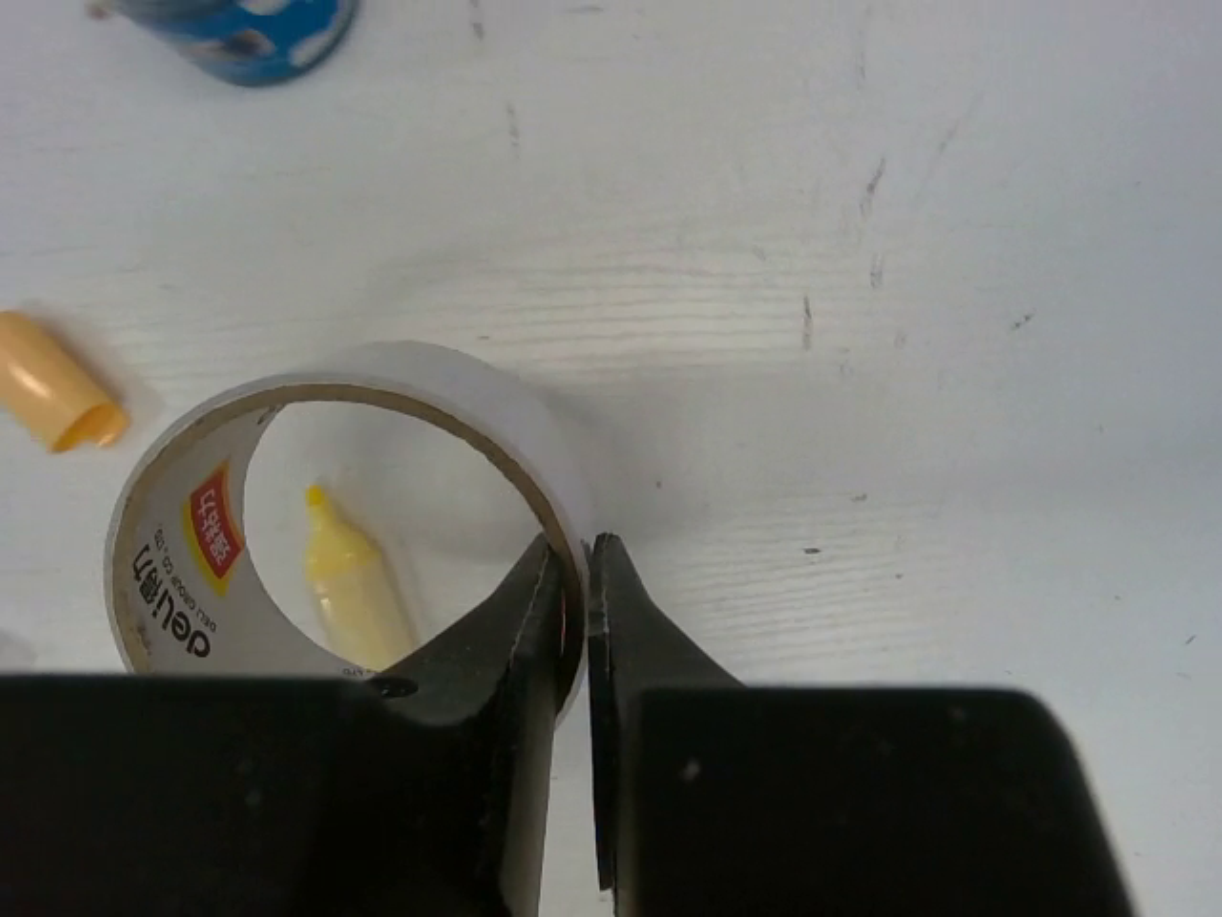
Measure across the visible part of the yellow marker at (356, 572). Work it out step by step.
Physical span ≈ 2.4 cm
Opposite edges: (311, 590), (386, 561)
Span in the image = √((386 − 311)² + (590 − 561)²) = 80 px
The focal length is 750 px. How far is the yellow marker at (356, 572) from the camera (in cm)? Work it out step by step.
Distance from the camera = focal length × physical span / span in the image = 750 × 2.4 / 80 = 22.5 cm
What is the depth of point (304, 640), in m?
0.175
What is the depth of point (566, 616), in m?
0.100
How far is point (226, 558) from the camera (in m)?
0.157
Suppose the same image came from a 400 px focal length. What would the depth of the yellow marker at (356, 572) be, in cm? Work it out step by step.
Distance from the camera = focal length × physical span / span in the image = 400 × 2.4 / 80 = 12.0 cm
